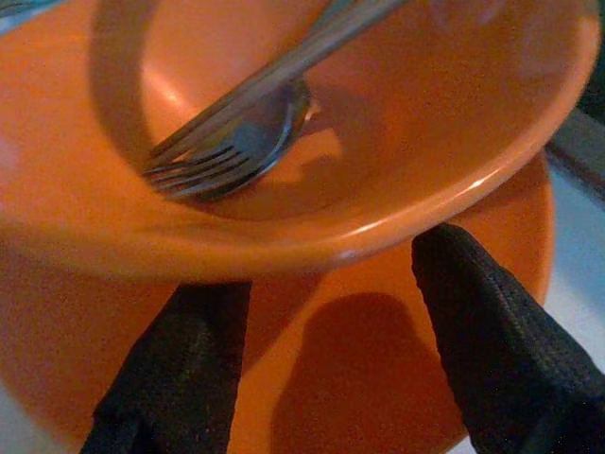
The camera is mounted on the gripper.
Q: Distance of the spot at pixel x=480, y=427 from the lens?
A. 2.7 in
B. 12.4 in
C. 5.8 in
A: A.
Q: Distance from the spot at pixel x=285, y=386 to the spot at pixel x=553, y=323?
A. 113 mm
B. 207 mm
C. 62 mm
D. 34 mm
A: C.
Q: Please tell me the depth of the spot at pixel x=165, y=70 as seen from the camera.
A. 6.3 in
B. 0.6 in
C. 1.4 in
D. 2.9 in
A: A.
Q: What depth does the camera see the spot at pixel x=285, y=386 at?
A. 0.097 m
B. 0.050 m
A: A.
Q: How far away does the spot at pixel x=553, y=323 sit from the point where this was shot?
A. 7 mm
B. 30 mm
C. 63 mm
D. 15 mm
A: C.
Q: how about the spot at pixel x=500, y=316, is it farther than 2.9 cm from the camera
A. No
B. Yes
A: B.
